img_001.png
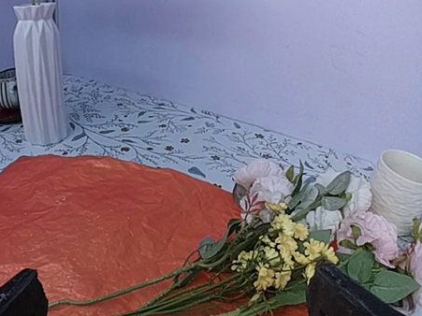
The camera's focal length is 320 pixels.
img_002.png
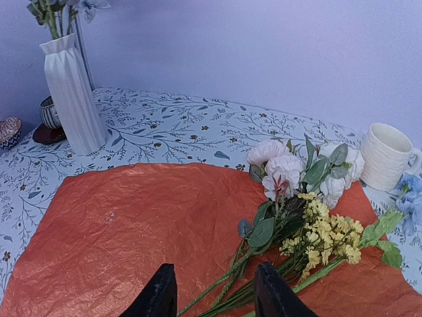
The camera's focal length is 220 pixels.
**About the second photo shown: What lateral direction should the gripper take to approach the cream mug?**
right

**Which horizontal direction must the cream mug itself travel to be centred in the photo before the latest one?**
left

